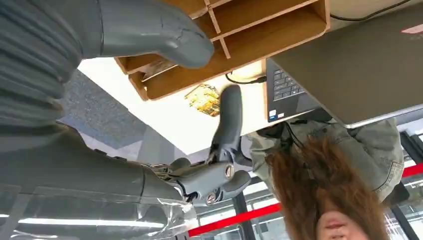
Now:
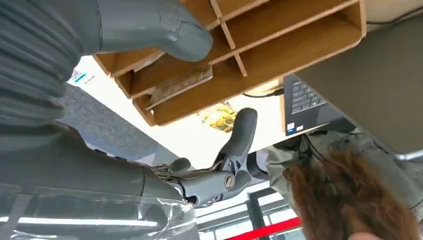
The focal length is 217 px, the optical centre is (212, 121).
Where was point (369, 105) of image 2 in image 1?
[331, 88]
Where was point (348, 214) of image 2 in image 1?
[321, 196]
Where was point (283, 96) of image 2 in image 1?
[265, 83]
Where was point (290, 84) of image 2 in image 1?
[272, 72]
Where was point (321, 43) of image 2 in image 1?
[293, 32]
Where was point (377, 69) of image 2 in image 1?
[343, 59]
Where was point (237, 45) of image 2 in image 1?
[222, 30]
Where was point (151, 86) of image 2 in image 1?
[146, 64]
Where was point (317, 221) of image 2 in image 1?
[294, 203]
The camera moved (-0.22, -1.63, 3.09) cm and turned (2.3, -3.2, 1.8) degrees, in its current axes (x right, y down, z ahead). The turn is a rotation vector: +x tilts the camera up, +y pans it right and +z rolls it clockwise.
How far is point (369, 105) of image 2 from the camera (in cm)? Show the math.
Match in image 1: (331, 88)
Lens distortion: small
Without the rotation = (331, 88) rotated by (-2.3, 3.2, -1.8) degrees = (346, 92)
Disparity in x = 346 - 369 = -23 px
Pixels from centre = 346 - 212 = 134 px
Depth = (focal length × move right - pixels from centre × move ahead) / disparity = (217 × (-0.22) - 134 × 3.09) / (-23) = (-47.74 - 414.06) / (-23) = -461.8 / (-23) = 20.1 cm
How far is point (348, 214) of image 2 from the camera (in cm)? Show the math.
Match in image 1: (321, 196)
Lens distortion: small
Without the rotation = (321, 196) rotated by (-2.3, 3.2, -1.8) degrees = (341, 205)
Disparity in y = 205 - 214 = -9 px, too small to triangulate
Depth ≈ 63.3 cm
